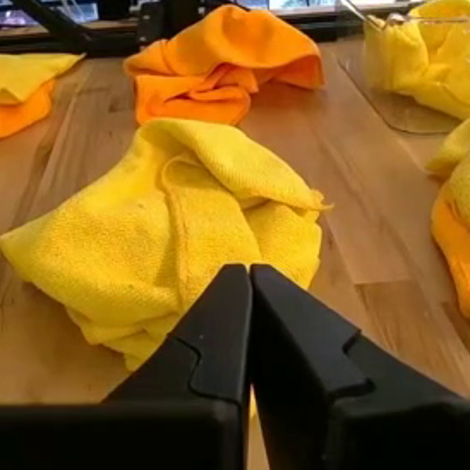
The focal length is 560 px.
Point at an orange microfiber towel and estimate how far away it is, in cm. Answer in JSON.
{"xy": [199, 72], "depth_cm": 56.0}
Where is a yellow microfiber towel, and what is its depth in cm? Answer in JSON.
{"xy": [199, 206], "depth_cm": 31.1}
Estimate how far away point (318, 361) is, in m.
0.07
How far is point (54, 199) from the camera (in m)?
0.44
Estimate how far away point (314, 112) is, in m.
0.56
